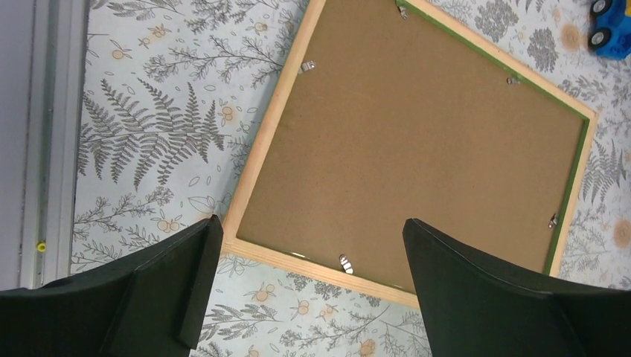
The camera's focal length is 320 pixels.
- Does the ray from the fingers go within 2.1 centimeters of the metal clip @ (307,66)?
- no
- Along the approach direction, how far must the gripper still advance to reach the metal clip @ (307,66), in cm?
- approximately 22.1 centimeters
